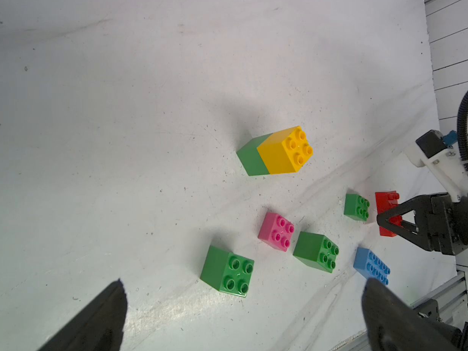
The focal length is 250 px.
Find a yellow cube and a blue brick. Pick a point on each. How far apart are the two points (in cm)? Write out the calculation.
Yellow cube: at (285, 149), depth ≈ 23.8 cm
Blue brick: at (369, 265), depth ≈ 38.5 cm
Gap in the image plane ≈ 22.6 cm
Depth gap = 38.5 − 23.8 = 14.7 cm
Distance = √(gap in the image plane² + depth gap²) = √(22.6² + 14.7²) = 27.0 cm
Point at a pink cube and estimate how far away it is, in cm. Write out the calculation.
Pixel: (278, 228)
Edge pixels: (261, 225), (291, 237)
Apparent size = √((291 − 261)² + (237 − 225)²) = 32 px
Physical size ≈ 3.7 cm
Depth = focal length × physical size ÷ apparent size = 250 × 3.7 ÷ 32 = 28.9 cm
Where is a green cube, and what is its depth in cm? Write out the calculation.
Pixel: (227, 270)
Edge pixels: (204, 264), (250, 279)
Apparent size = √((250 − 204)² + (279 − 264)²) = 48 px
Physical size ≈ 4.6 cm
Depth = focal length × physical size ÷ apparent size = 250 × 4.6 ÷ 48 = 24.0 cm
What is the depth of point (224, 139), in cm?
29.1
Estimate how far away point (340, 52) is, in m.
0.450
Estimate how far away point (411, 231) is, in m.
0.375
